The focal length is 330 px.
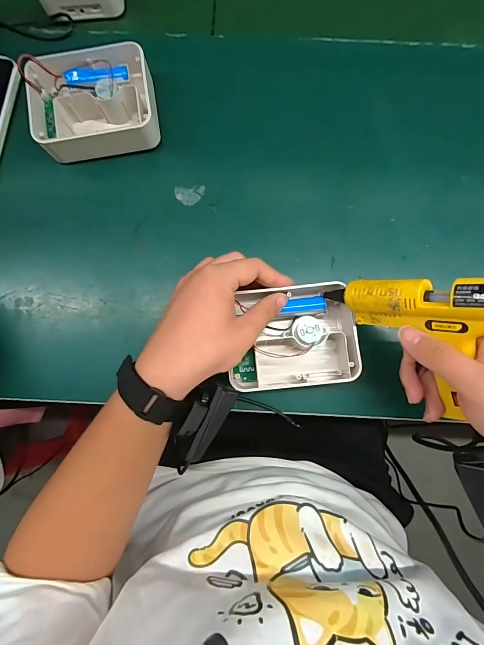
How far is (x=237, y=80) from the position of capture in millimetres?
381

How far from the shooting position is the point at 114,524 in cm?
28.6

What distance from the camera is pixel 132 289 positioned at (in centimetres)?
36.2

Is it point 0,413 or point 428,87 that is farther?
point 0,413

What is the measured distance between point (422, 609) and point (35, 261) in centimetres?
50.8

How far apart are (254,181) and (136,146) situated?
0.137 meters

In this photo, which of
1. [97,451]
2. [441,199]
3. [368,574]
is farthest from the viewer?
[441,199]

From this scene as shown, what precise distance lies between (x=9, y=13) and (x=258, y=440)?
734 millimetres

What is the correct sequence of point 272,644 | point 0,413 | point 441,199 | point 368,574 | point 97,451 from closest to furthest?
point 272,644
point 97,451
point 368,574
point 441,199
point 0,413

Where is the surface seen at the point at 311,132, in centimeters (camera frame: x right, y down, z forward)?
(8.0, -21.9, 37.4)

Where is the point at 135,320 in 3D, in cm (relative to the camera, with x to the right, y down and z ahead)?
(-11.7, -0.2, 35.6)

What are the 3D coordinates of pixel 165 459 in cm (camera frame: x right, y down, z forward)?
(-7.5, 13.5, 31.9)

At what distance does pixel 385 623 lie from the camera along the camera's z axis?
0.804 feet

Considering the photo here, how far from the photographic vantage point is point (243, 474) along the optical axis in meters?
0.413

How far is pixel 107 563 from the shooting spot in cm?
30.0

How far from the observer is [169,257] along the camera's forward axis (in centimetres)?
36.9

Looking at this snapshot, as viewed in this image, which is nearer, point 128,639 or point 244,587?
point 128,639

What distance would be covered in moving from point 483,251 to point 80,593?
0.520 meters

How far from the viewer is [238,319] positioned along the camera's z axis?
0.278 m

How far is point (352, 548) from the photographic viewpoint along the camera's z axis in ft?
1.116

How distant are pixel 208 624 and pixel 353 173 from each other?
0.440 meters

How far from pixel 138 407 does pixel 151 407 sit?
0.010 m

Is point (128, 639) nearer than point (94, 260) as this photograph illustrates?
Yes
